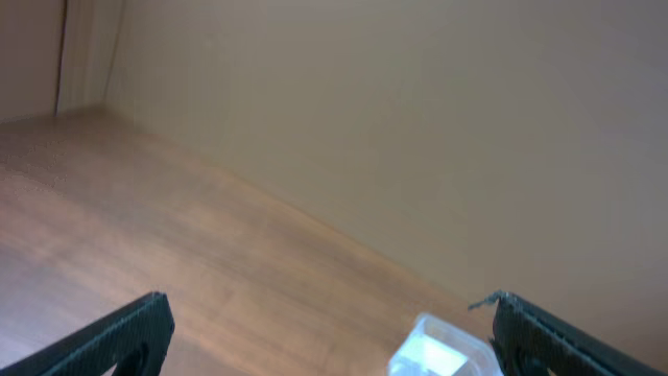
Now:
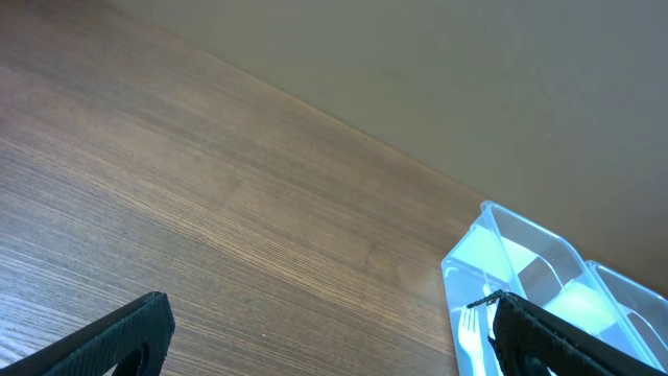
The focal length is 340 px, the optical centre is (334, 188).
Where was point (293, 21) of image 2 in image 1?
[286, 151]
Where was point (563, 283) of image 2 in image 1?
out of view
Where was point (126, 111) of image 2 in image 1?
[152, 233]
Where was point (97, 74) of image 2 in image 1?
[133, 200]
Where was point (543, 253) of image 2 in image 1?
[472, 356]
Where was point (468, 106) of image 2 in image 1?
[425, 219]
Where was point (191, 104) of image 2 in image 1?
[201, 221]
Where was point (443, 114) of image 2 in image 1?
[405, 224]
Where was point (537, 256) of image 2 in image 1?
[467, 359]
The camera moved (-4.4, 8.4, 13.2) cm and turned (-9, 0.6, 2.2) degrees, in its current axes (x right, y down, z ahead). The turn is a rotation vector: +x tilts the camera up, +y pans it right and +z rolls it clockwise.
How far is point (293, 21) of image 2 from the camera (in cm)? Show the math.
Same point in image 1: (286, 151)
Lens distortion: small
Corrected for the turn = (286, 151) rotated by (9, -0.6, -2.2) degrees = (278, 97)
Shift in y = 97 − 21 = 76 px
Pixels from centre = 97 − 188 = -91 px
Depth = (focal length × move down − pixels from centre × move ahead) ÷ shift = (340 × 8.4 − (-91) × 13.2) ÷ 76 = (2856 − (-1201.2)) ÷ 76 = 4057.2 ÷ 76 = 53.4 cm
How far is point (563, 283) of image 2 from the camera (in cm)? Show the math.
Same point in image 1: out of view, so can't triangulate
Depth by eye ≈ 39.3 cm
